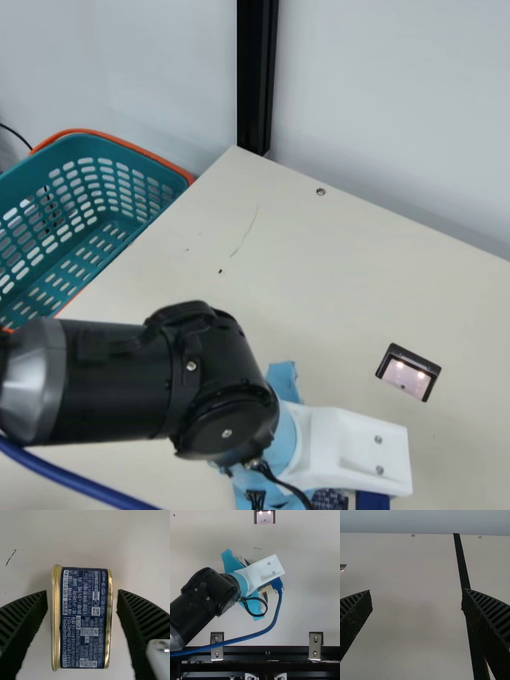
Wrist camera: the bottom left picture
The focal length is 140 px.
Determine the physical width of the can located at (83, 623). About 5.2 cm.
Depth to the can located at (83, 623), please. About 12.0 cm.
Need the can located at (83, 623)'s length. About 9.1 cm.
